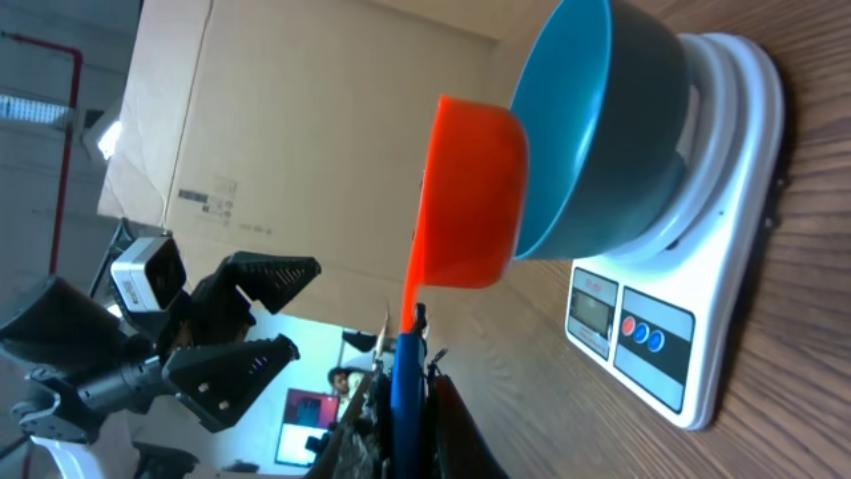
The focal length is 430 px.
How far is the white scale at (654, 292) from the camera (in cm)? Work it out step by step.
Physical size ≈ 21.2 cm
Edges: (629, 388), (724, 35)
Size in the image = sqrt((724 - 629)^2 + (388 - 35)^2) = 366 px
Distance = focal length * physical size / size in the image = 430 * 21.2 / 366 = 24.9 cm
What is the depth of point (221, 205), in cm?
106.3
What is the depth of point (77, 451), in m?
0.398
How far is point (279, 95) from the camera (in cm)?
101.9
